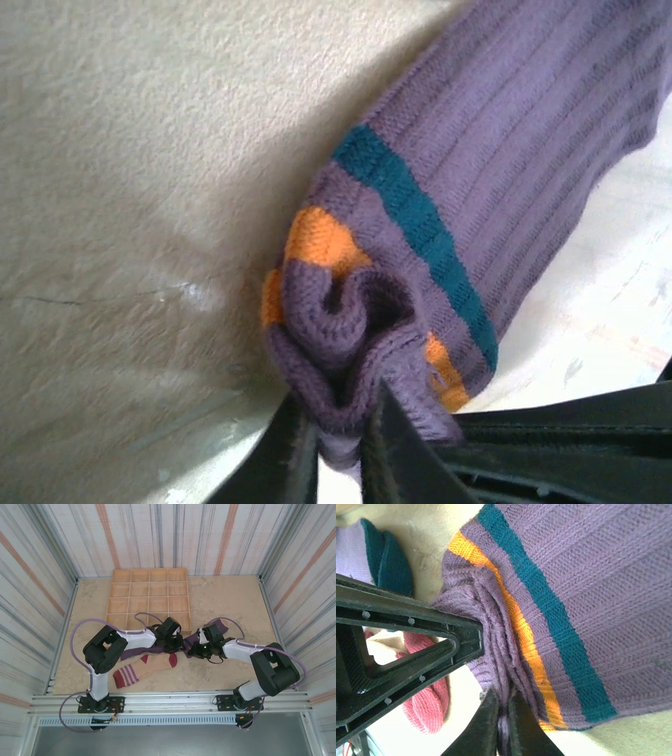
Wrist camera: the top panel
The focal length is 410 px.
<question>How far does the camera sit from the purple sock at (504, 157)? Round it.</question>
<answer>The camera is 11 centimetres from the purple sock at (504, 157).</answer>
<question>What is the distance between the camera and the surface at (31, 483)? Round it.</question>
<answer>Close to 7 centimetres.</answer>
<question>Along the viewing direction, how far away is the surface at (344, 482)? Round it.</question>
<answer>Its depth is about 12 centimetres.</answer>
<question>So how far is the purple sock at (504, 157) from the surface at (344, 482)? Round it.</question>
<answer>Looks like 10 centimetres.</answer>
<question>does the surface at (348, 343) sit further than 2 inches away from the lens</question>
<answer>yep</answer>
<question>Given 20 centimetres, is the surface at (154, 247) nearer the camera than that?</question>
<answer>yep</answer>
